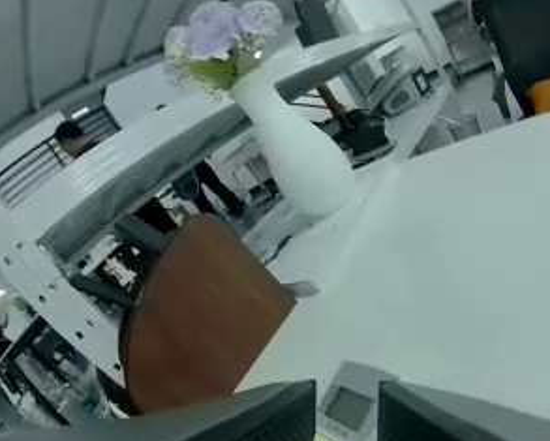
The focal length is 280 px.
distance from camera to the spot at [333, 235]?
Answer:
32.3 cm.
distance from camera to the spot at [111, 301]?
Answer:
24.6 cm.
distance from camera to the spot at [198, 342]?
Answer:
21.6 cm.
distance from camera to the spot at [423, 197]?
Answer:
26.9 cm.
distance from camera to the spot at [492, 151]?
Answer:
24.6 cm.
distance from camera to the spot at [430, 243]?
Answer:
20.6 cm.
